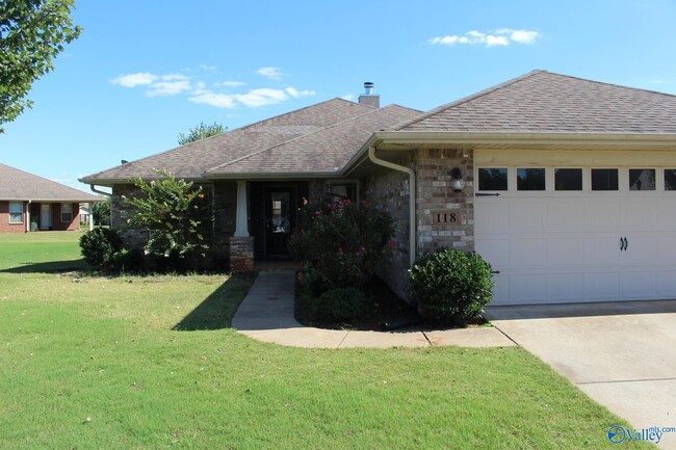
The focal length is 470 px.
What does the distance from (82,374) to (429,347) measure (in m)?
3.73

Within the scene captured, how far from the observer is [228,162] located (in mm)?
13508

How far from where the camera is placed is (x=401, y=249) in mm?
8578

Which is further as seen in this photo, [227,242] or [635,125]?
[227,242]

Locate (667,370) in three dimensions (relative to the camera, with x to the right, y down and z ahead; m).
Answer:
(3.28, 1.45, 4.66)

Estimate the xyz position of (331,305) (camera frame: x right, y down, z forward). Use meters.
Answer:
(-0.10, 1.20, 7.01)

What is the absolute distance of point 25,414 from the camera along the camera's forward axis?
380 cm

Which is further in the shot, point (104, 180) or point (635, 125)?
point (104, 180)

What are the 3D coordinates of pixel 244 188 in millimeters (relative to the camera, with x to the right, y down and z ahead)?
(-2557, -1000, 12875)

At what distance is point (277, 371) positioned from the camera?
4738mm

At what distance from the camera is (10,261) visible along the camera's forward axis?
54.7 feet

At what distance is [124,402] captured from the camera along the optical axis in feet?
13.1

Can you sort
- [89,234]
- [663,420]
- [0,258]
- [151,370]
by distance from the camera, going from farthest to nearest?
[0,258] > [89,234] > [151,370] > [663,420]

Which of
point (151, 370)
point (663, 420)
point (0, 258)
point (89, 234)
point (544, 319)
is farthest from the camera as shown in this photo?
point (0, 258)

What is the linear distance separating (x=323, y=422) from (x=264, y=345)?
2.21 metres

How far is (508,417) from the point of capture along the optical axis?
12.0 feet

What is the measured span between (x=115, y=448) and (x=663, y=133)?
784cm

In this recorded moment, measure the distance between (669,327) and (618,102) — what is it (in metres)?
4.22

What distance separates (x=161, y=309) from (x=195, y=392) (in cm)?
415

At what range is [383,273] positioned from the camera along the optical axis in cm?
1109

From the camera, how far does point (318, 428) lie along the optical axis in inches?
139

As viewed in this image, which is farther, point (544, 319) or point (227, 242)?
point (227, 242)

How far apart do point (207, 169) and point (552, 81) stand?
920 cm
